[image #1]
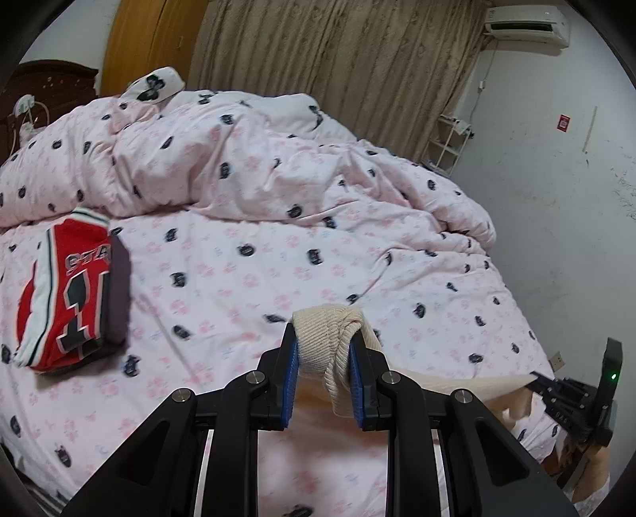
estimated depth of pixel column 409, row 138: 1835 millimetres
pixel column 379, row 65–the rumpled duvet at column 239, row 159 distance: 1864 millimetres
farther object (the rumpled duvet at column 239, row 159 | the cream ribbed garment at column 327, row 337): The rumpled duvet
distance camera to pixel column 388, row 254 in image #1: 491 millimetres
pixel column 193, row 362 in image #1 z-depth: 244 millimetres
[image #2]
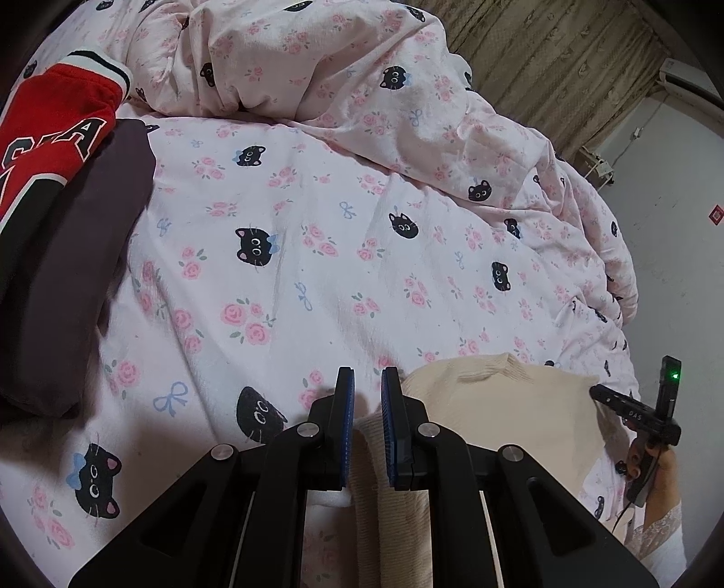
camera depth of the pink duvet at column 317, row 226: 201 millimetres
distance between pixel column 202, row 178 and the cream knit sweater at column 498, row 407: 290 millimetres
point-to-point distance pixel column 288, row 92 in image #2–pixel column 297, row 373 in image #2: 281 millimetres
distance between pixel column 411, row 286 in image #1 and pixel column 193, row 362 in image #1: 421 millimetres
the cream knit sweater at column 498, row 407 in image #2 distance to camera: 167 millimetres
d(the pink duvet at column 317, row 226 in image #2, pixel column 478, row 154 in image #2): 201 millimetres
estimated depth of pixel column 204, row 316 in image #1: 313 millimetres
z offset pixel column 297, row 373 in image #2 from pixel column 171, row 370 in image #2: 35 millimetres
